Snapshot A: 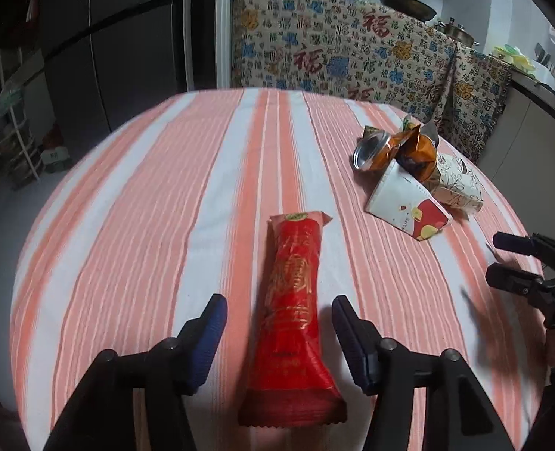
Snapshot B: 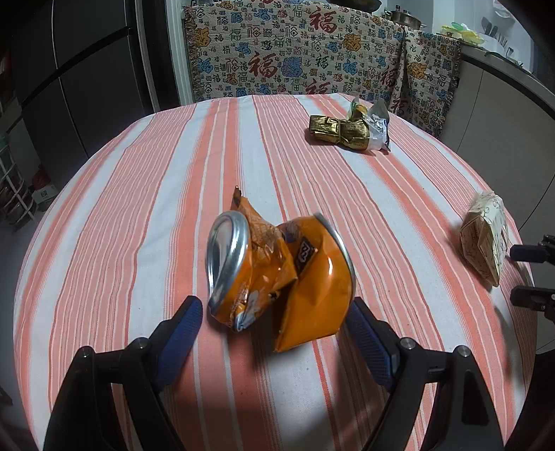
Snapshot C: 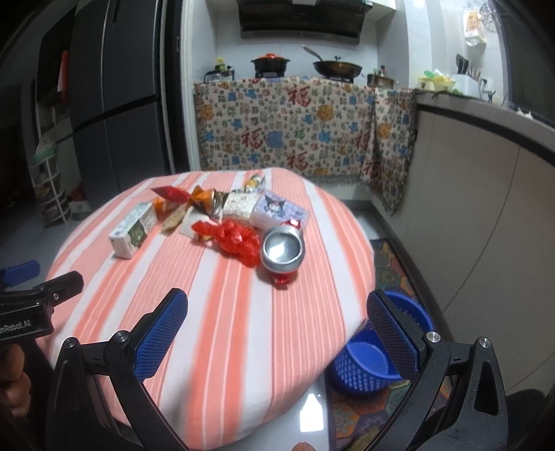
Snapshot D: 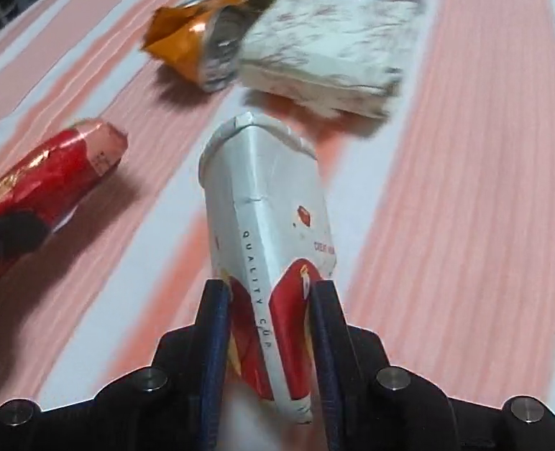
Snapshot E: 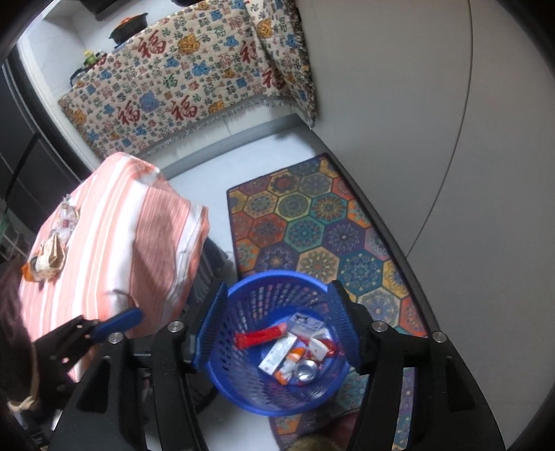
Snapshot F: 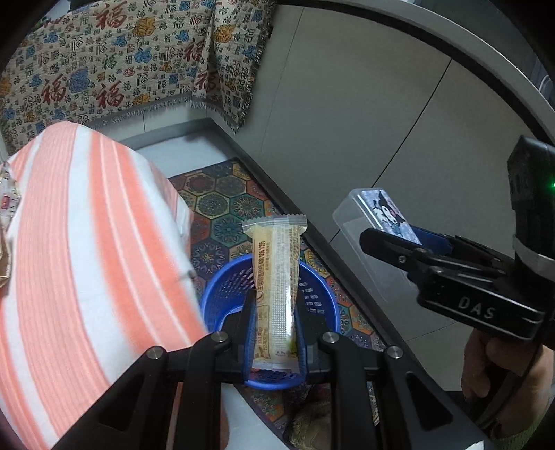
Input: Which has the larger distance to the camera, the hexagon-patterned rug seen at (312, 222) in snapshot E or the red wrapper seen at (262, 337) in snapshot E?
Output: hexagon-patterned rug
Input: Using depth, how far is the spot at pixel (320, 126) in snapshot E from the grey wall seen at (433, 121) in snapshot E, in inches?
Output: 21.6
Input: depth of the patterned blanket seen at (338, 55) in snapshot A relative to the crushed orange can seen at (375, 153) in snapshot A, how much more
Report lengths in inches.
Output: 19.2
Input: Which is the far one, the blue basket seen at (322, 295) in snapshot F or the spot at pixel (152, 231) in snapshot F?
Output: blue basket seen at (322, 295) in snapshot F
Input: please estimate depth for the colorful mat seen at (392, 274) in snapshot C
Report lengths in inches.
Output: 34.0
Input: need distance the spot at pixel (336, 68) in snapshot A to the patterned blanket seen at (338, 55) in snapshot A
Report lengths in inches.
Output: 2.4
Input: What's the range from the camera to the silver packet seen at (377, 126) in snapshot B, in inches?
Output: 9.2
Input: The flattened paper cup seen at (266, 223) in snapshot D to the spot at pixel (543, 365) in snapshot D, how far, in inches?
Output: 4.4
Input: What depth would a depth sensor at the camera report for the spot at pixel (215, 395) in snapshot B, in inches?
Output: 3.0
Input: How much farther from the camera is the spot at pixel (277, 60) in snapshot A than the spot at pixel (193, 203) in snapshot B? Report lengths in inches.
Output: 21.0
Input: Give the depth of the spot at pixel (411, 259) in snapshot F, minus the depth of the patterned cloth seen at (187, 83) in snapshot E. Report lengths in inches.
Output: -23.3
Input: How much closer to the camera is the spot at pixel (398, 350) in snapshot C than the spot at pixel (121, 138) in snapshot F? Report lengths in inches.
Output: 24.9
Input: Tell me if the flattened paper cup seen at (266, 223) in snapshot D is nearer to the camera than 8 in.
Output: Yep
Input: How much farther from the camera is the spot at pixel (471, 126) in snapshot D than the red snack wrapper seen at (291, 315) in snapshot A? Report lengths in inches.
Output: 4.0
